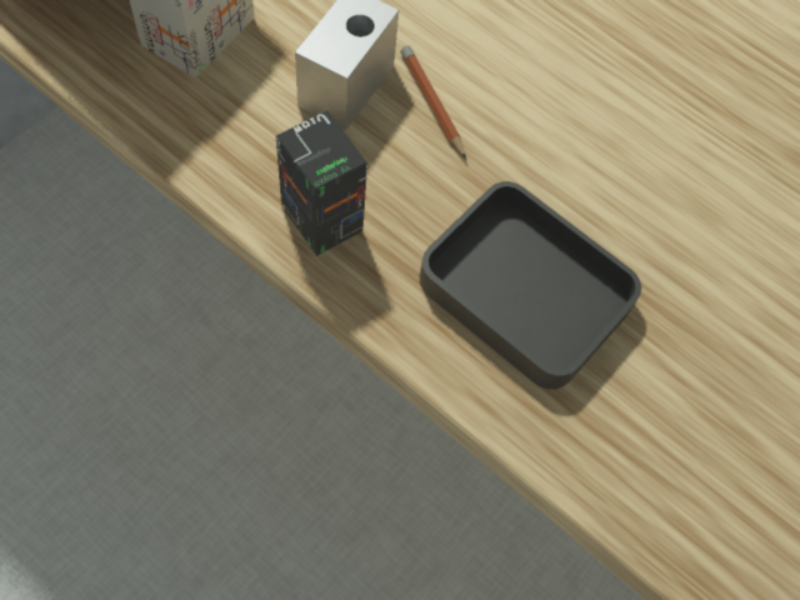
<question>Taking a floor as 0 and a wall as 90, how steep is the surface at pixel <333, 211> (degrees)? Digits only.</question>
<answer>90</answer>
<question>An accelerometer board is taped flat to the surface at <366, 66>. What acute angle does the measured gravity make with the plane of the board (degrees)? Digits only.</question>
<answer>0</answer>
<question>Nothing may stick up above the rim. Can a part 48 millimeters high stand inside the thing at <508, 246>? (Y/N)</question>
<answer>N</answer>
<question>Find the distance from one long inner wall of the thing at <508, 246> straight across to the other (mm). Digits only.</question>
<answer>99</answer>
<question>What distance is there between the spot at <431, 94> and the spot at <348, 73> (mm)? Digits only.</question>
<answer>93</answer>
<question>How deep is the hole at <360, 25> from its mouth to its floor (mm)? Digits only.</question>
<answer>19</answer>
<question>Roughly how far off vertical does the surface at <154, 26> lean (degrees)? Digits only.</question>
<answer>0</answer>
